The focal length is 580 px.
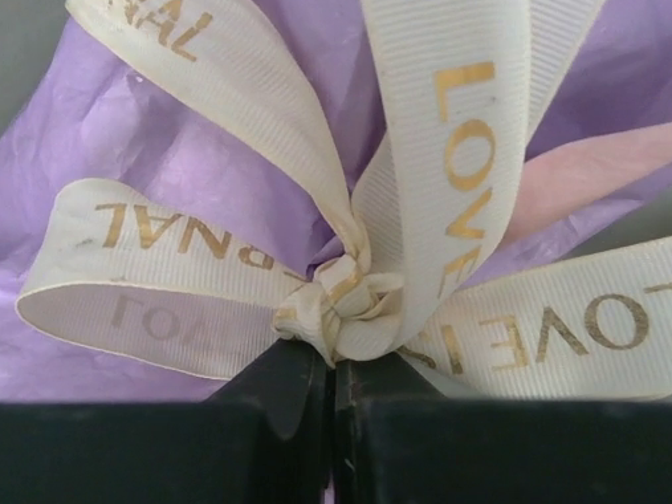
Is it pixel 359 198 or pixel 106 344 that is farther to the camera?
pixel 106 344

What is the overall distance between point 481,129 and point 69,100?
0.106 m

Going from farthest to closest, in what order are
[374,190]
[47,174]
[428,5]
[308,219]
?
[47,174]
[308,219]
[374,190]
[428,5]

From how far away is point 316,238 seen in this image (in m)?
0.129

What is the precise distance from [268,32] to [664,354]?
0.108 meters

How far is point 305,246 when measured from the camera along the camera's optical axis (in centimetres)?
13.1

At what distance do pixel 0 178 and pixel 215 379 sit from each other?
85 mm

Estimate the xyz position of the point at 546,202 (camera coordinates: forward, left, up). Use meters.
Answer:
(0.129, -0.048, 0.011)

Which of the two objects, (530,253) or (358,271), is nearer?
(358,271)

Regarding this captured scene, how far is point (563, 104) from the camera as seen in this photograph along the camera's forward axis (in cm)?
12.7

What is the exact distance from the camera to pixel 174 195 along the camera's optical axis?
139mm

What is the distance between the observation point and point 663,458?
0.105 ft

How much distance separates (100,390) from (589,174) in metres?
0.142

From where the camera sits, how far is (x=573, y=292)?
0.124 m

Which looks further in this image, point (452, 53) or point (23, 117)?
point (23, 117)

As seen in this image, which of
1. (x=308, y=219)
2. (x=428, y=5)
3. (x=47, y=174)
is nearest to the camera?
(x=428, y=5)

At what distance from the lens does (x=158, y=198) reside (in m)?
0.140

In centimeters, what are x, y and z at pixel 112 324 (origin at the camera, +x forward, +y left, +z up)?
(14.2, 5.5, -1.8)

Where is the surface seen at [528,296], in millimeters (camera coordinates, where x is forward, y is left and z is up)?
(124, -42, -10)

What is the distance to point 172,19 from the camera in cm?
11.7

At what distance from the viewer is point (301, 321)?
0.349ft

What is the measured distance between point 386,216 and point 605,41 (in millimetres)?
62
